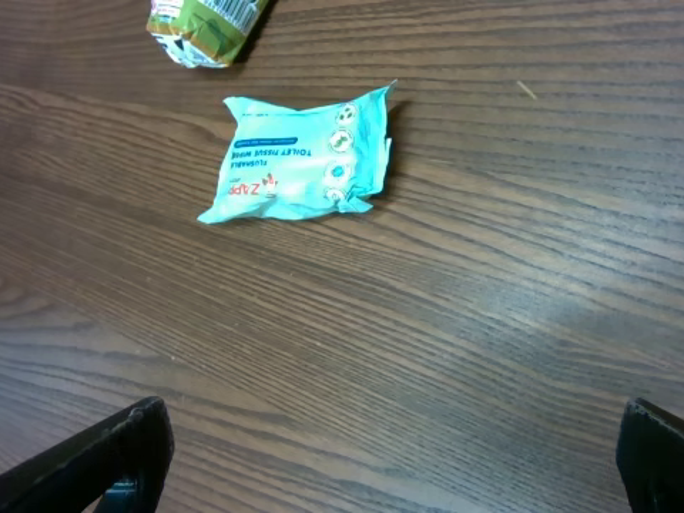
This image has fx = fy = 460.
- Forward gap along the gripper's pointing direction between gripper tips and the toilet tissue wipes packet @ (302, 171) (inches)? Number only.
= 6.9
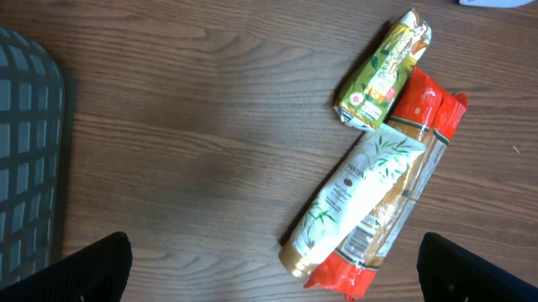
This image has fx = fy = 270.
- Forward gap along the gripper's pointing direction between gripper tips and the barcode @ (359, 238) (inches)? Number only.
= 7.0
